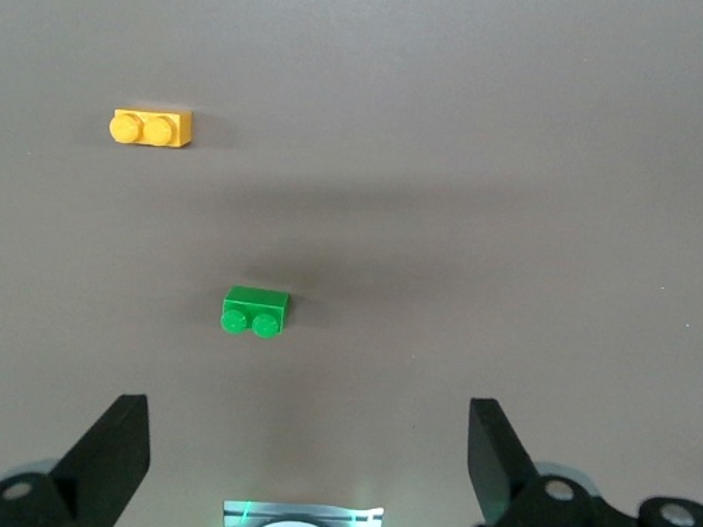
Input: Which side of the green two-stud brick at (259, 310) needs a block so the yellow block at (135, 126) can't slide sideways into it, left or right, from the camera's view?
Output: left
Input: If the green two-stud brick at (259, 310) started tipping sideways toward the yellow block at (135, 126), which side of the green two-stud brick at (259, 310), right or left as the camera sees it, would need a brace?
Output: left
